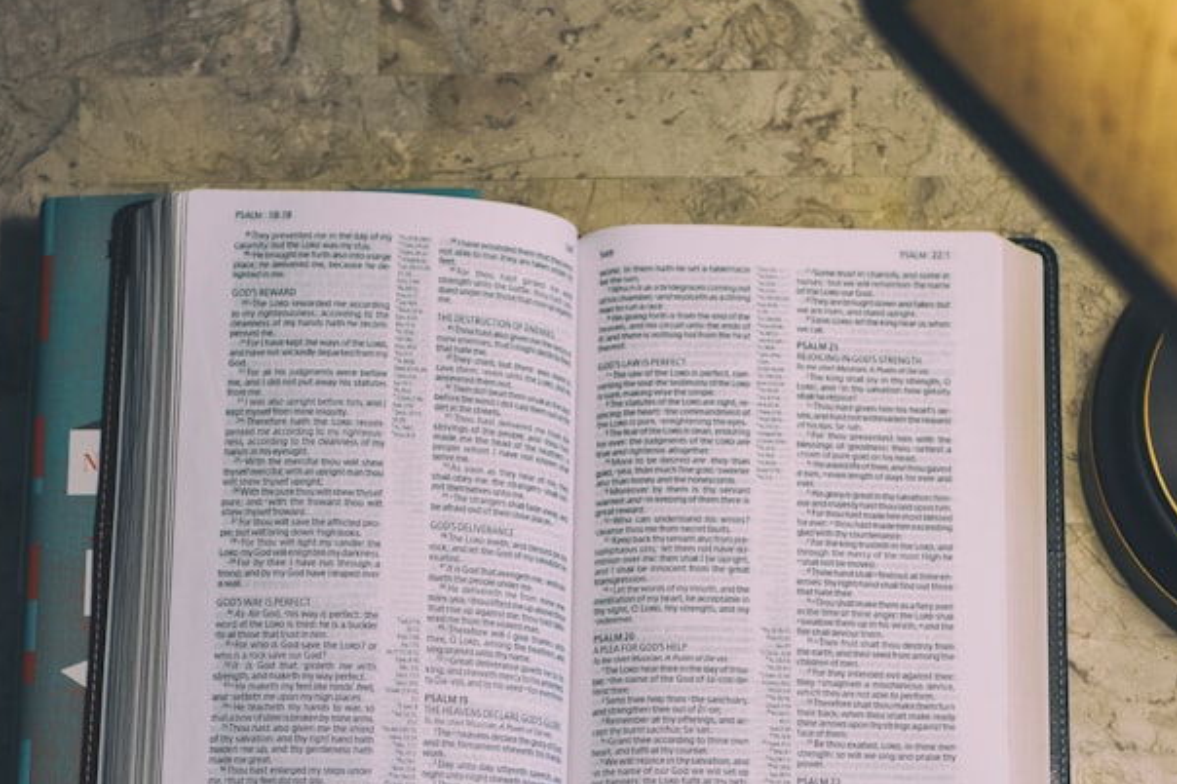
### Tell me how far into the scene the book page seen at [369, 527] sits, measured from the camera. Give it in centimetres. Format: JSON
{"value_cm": 67.4}

